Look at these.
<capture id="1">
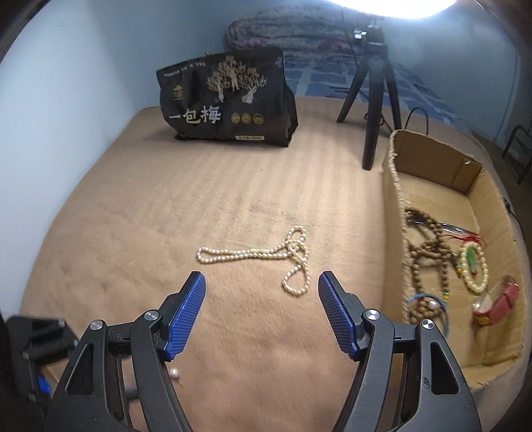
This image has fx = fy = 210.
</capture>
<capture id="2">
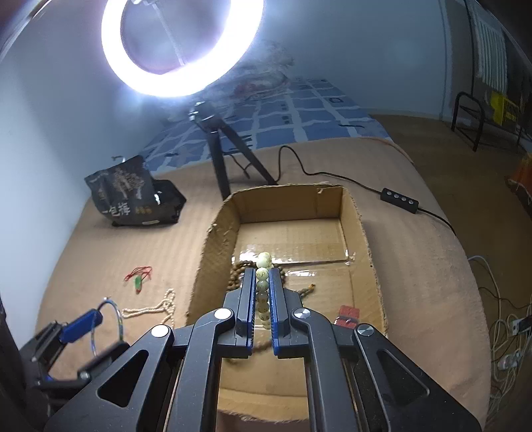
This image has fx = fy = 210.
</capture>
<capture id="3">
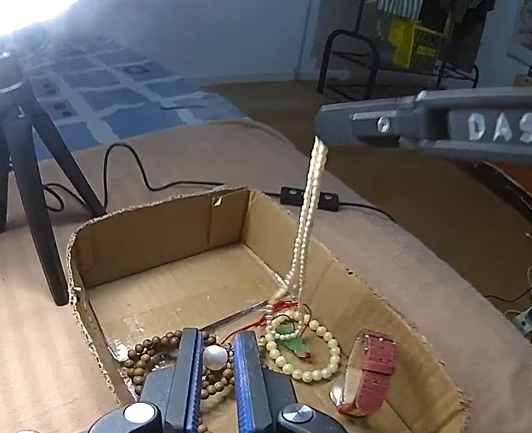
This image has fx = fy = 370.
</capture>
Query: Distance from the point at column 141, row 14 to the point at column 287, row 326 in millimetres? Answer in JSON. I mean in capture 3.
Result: {"value_mm": 1549}
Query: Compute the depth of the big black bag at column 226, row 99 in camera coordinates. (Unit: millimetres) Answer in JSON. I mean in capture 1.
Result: {"value_mm": 264}
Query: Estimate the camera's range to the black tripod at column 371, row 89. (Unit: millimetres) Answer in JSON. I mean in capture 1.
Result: {"value_mm": 194}
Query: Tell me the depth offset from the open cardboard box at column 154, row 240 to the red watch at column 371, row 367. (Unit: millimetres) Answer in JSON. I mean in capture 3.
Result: {"value_mm": -100}
